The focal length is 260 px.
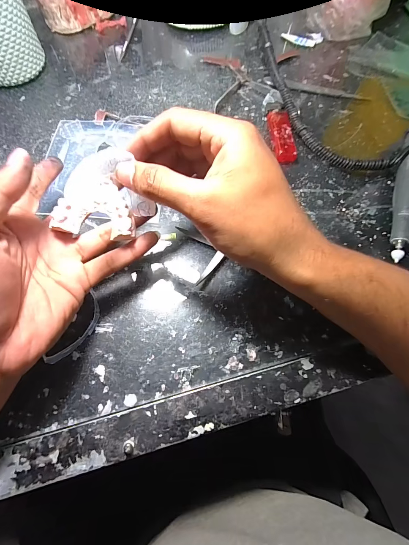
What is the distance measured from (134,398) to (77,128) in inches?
11.47

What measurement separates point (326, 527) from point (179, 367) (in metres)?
0.20

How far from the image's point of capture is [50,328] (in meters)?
0.17

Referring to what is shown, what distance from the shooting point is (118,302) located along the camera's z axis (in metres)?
0.23

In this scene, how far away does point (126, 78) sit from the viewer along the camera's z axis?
340mm

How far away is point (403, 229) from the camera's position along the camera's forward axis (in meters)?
0.26

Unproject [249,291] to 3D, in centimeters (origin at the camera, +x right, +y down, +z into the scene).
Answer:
(4.1, 1.7, 24.4)

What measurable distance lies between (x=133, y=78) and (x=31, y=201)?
242 mm

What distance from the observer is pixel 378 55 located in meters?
0.38

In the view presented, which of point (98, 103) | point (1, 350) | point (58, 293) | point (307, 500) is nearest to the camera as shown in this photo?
point (1, 350)

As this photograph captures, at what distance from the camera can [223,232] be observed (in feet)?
0.51

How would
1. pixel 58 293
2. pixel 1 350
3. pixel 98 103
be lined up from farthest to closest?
pixel 98 103
pixel 58 293
pixel 1 350

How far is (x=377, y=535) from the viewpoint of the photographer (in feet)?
0.69

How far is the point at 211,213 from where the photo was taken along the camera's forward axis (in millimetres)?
151

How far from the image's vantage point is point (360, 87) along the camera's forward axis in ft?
1.16

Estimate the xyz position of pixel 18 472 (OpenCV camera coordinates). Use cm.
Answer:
(-13.4, 14.4, 19.0)

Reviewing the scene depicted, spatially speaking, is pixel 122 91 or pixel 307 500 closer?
pixel 307 500

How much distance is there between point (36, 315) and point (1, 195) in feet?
0.25

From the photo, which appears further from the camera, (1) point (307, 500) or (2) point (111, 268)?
(1) point (307, 500)

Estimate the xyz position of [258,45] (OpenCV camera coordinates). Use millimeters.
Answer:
(76, -320, 374)

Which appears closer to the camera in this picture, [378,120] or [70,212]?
[70,212]

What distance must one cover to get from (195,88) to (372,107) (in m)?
0.23

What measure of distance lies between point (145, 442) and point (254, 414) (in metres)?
0.09
